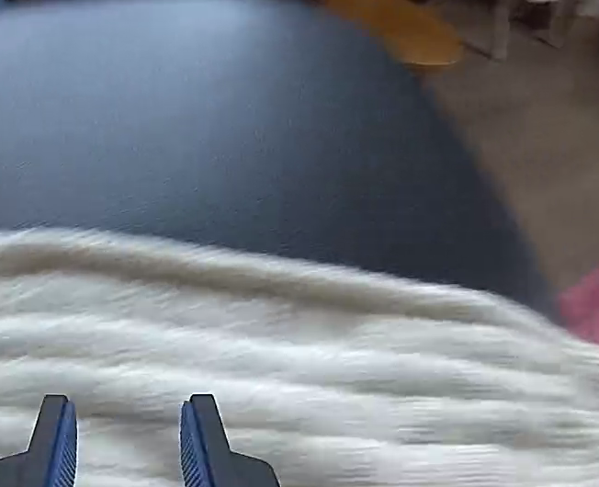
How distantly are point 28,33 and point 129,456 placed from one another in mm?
226

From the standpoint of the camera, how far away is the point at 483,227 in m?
0.25

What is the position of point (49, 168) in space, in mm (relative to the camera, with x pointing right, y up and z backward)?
(-99, 31, -210)

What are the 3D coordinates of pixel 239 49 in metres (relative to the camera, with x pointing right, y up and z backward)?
(-0.027, 0.102, -0.285)

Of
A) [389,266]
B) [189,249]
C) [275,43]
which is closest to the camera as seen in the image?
[189,249]

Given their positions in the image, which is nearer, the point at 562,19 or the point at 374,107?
the point at 374,107

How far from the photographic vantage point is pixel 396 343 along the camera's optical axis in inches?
7.79

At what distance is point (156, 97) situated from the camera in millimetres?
248

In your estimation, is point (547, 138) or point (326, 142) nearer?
point (326, 142)

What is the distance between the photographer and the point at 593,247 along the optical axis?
3.568ft

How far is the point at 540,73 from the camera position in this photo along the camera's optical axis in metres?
1.42

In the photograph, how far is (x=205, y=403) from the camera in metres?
0.12

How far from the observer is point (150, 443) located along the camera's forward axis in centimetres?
15.5

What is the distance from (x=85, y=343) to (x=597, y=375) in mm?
208

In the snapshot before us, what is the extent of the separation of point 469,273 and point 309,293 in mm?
80

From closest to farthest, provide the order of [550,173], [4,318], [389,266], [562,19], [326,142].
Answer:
[4,318] → [389,266] → [326,142] → [550,173] → [562,19]

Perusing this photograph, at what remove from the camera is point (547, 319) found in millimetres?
233

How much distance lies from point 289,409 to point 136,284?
0.07 m

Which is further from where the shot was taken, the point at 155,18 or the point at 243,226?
the point at 155,18

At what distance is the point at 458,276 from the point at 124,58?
0.19 meters

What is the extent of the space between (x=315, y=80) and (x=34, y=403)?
8.15 inches

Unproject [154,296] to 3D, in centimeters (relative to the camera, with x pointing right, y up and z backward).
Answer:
(-4.8, -1.8, -18.3)

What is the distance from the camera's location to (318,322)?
0.639 ft
